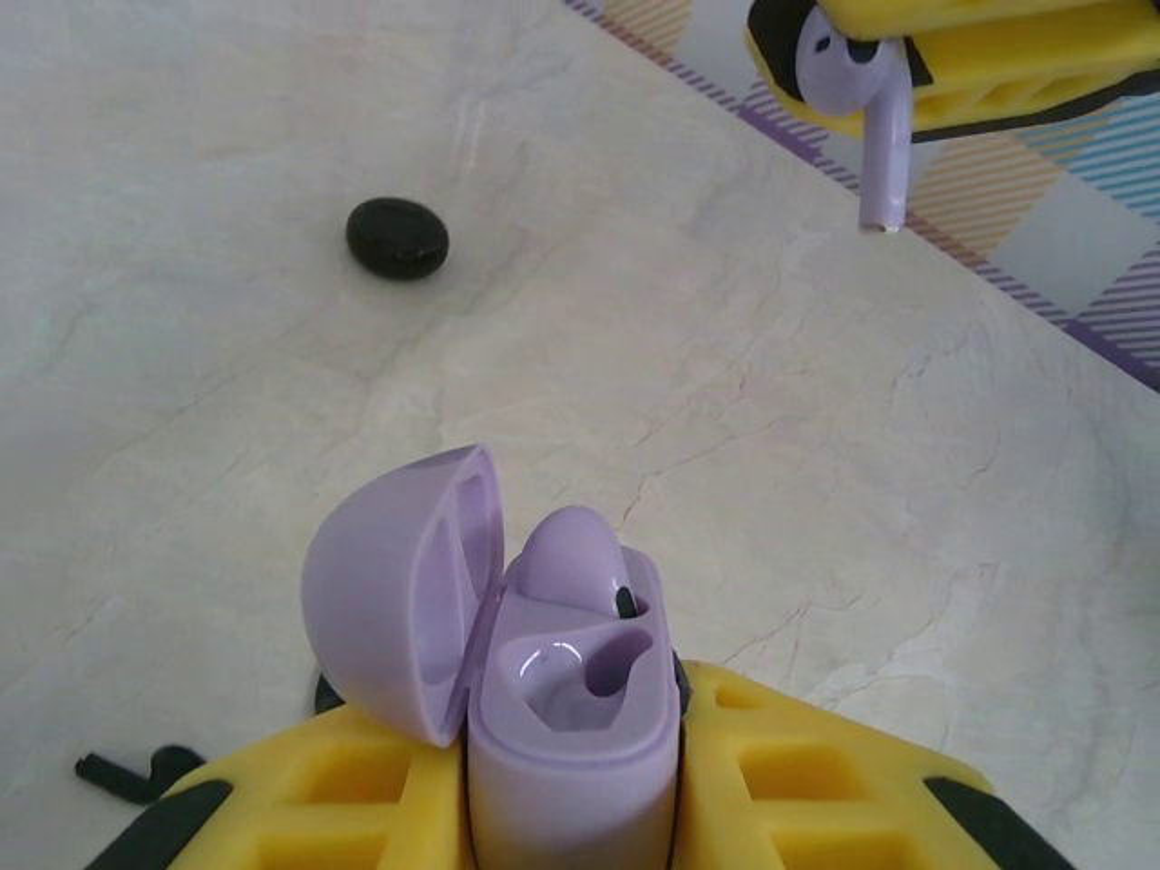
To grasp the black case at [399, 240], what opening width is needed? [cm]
4.8 cm
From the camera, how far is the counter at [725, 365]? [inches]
15.0 in
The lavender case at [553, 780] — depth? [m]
0.058 m
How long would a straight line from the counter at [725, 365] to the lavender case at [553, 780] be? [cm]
34.0 cm
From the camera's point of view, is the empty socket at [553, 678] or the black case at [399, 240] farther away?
the black case
